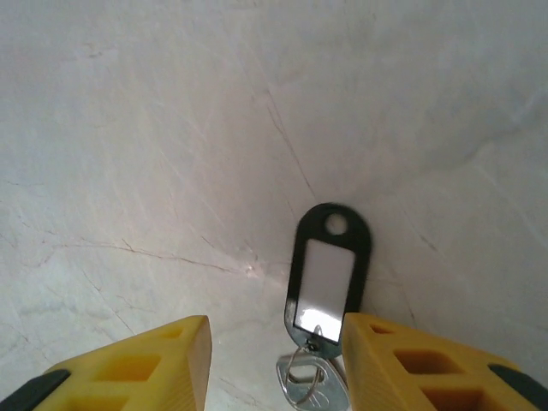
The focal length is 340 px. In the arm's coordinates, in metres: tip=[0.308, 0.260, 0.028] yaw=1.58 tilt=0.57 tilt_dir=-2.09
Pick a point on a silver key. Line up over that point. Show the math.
Silver key: pixel (310, 385)
Spot straight below the gripper: (300, 308)
Offset right in the image ≈ 0.003 m
Offset up in the image ≈ -0.027 m
Image right, in the arm's axes = (cos(yaw), sin(yaw)) = (cos(1.58), sin(1.58)) = (-0.009, 1.000)
Image up, in the arm's axes = (-sin(yaw), cos(yaw)) = (-1.000, -0.009)
Move = offset right × image right + offset up × image up = 0.003 × (-0.009, 1.000) + (-0.027) × (-1.000, -0.009) = (0.027, 0.003) m
New position = tip + move = (0.308, 0.260) + (0.027, 0.003) = (0.335, 0.263) m
Distance to move = √(0.027² + 0.003²) = 0.027 m
Already lined up (within 0.02 m)? 0.027 ≥ 0.02, so no
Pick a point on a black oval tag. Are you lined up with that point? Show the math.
Black oval tag: pixel (327, 274)
Spot straight below the gripper: (300, 308)
Offset right in the image ≈ 0.008 m
Offset up in the image ≈ 0.014 m
Image right, in the arm's axes = (cos(yaw), sin(yaw)) = (cos(1.58), sin(1.58)) = (-0.009, 1.000)
Image up, in the arm's axes = (-sin(yaw), cos(yaw)) = (-1.000, -0.009)
Move = offset right × image right + offset up × image up = 0.008 × (-0.009, 1.000) + 0.014 × (-1.000, -0.009) = (-0.014, 0.008) m
New position = tip + move = (0.308, 0.260) + (-0.014, 0.008) = (0.294, 0.268) m
Distance to move = √((-0.014)² + 0.008²) = 0.016 m
Lined up (within 0.02 m)? 0.016 < 0.02, so yes
